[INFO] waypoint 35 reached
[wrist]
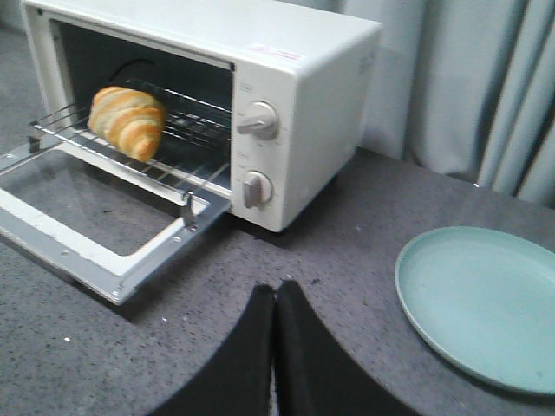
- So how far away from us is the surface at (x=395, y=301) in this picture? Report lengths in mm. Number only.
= 433
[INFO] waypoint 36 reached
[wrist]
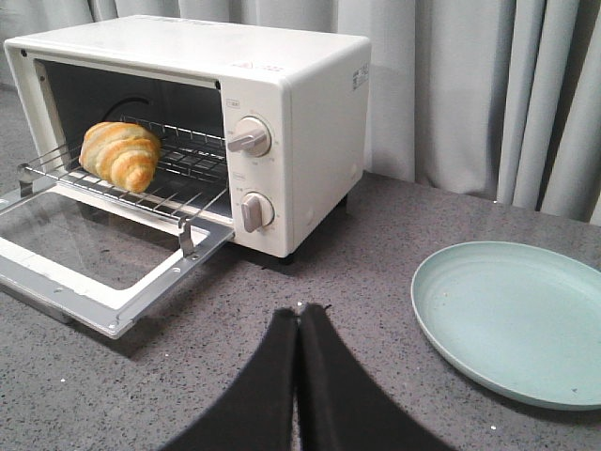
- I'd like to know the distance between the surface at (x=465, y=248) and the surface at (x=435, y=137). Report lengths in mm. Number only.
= 222
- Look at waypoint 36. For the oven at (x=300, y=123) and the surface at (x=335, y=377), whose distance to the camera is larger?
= oven at (x=300, y=123)
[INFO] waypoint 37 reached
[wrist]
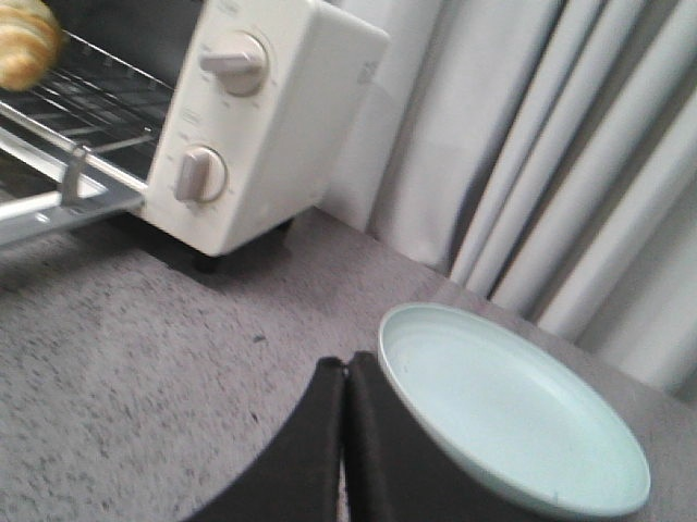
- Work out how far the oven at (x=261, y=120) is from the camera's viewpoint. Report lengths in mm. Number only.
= 338
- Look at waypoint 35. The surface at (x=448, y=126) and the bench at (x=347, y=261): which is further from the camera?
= surface at (x=448, y=126)
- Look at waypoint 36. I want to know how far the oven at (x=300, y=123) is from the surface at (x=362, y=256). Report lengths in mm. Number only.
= 182
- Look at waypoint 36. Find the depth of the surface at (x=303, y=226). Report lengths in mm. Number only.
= 488
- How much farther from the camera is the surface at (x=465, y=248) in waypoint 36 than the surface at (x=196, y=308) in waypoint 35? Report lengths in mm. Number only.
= 88
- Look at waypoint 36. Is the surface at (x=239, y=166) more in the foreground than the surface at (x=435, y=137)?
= yes
